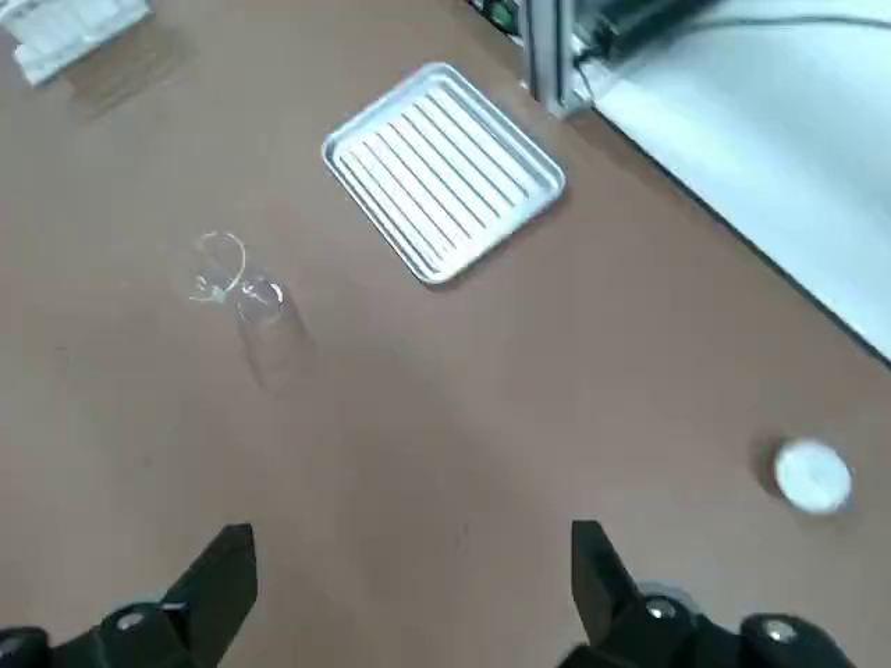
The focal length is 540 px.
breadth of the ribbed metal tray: 20.0 cm.
